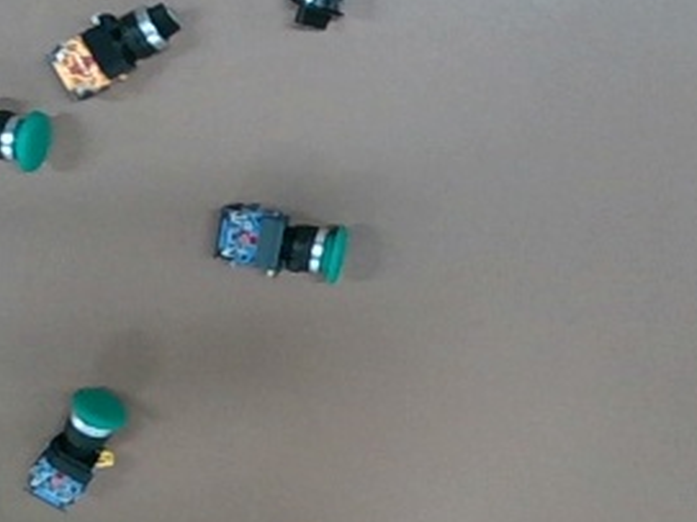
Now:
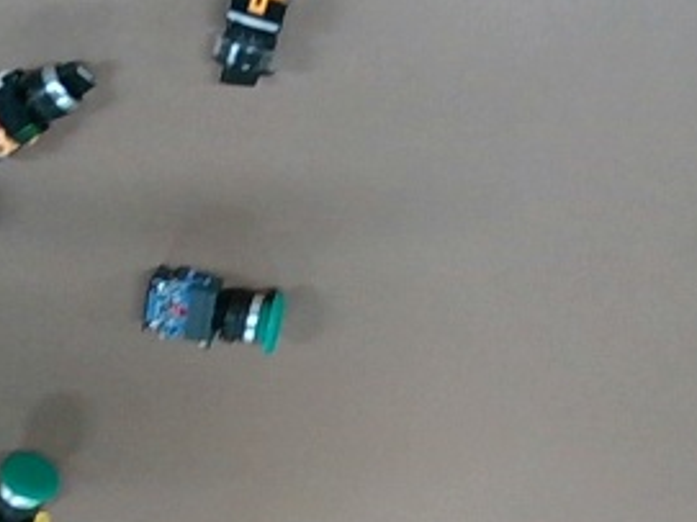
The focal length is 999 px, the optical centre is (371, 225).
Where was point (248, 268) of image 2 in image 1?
[314, 206]
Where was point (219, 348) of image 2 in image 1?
[286, 278]
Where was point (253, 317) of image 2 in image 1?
[318, 248]
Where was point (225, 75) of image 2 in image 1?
[299, 18]
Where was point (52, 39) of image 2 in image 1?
out of view
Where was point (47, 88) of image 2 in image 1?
[140, 26]
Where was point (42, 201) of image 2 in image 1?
[125, 140]
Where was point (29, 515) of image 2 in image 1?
[96, 448]
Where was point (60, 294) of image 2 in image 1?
[137, 230]
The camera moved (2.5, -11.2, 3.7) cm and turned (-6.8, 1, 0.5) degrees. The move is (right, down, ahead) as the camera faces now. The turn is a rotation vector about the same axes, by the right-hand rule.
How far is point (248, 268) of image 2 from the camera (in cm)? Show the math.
In image 1: (314, 206)
Lens distortion: small
Corrected for the turn = (314, 206) rotated by (6.8, -1, -0.5) degrees = (295, 87)
Shift in y = 87 - 268 = -181 px
Pixels from centre = 87 - 225 = -138 px
Depth = (focal length * move down - pixels from centre * move ahead) / shift = (999 * (-11.2) - (-138) * 3.7) / (-181) = (-11188.8 - (-510.6)) / (-181) = -10678.2 / (-181) = 59.0 cm
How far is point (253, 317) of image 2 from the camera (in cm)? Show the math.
In image 1: (318, 248)
Lens distortion: small
Corrected for the turn = (318, 248) rotated by (6.8, -1, -0.5) degrees = (300, 130)
Shift in y = 130 - 317 = -187 px
Pixels from centre = 130 - 225 = -95 px
Depth = (focal length * move down - pixels from centre * move ahead) / shift = (999 * (-11.2) - (-95) * 3.7) / (-187) = (-11188.8 - (-351.5)) / (-187) = -10837.3 / (-187) = 58.0 cm
